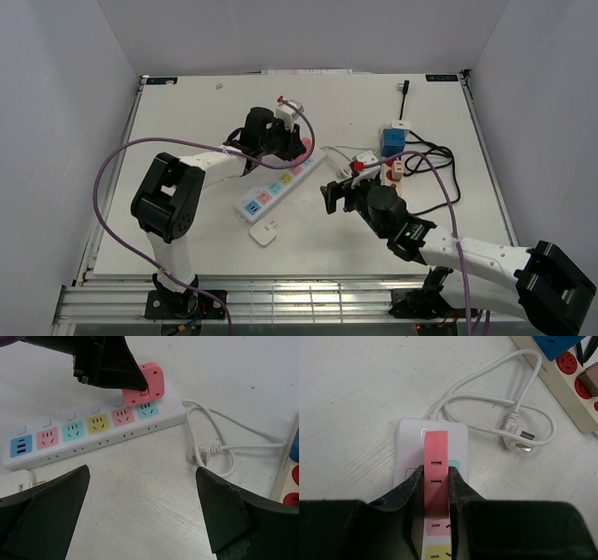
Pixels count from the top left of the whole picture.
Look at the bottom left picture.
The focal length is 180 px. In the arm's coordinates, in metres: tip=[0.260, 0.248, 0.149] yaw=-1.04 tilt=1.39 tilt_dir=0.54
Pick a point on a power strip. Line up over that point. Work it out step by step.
Power strip: pixel (100, 438)
Spot straight below the gripper: (152, 505)
Gap right in the picture: about -0.079 m
Gap up in the picture: about 0.098 m
Picture right, in the arm's axes = (cos(yaw), sin(yaw)) = (cos(-1.04), sin(-1.04)) = (0.506, -0.862)
Picture up, in the arm's axes = (-sin(yaw), cos(yaw)) = (0.862, 0.506)
Move = gap right * picture right + gap up * picture up = -0.079 * (0.506, -0.862) + 0.098 * (0.862, 0.506) = (0.045, 0.118) m
Goal = tip + move = (0.260, 0.248) + (0.045, 0.118) = (0.305, 0.366) m
Length of the move = sqrt(0.045^2 + 0.118^2) = 0.126 m
Lined up before the move (within 0.02 m)? 0.126 >= 0.02, so no
